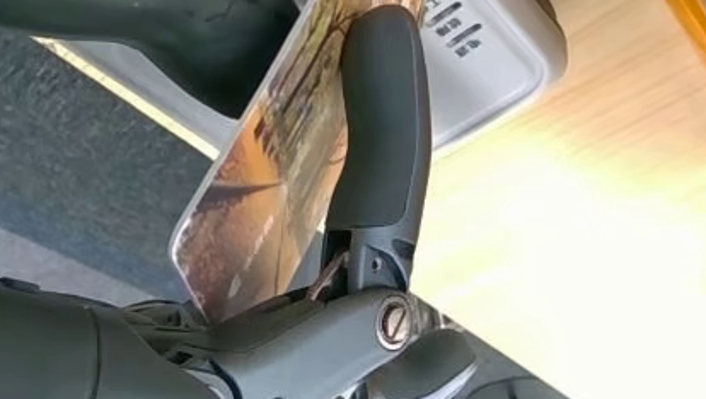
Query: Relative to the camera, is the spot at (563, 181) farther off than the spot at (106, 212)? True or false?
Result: false
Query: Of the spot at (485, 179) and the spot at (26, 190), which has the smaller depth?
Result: the spot at (485, 179)
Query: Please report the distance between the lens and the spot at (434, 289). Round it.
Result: 31 cm
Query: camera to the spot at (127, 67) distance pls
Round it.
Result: 17 cm
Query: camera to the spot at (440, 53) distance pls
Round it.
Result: 17 cm
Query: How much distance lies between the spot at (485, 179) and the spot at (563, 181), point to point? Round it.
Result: 3 cm
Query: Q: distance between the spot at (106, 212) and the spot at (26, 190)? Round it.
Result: 16 cm
